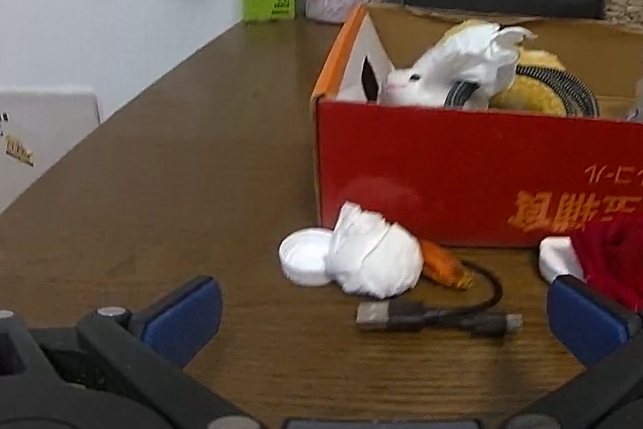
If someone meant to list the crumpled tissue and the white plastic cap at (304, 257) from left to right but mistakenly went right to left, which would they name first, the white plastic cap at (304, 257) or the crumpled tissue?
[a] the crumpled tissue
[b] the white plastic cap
a
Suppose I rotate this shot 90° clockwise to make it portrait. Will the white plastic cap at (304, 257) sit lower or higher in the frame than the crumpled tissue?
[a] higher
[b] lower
a
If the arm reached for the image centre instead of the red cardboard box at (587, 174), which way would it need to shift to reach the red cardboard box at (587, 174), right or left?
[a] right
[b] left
a
